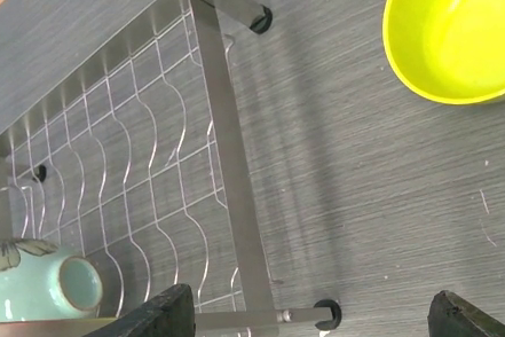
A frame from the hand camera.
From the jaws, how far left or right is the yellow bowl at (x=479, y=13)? Right by 10.4cm
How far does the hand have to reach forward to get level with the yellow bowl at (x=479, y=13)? About 22.8cm
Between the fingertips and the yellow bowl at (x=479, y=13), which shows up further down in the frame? The fingertips
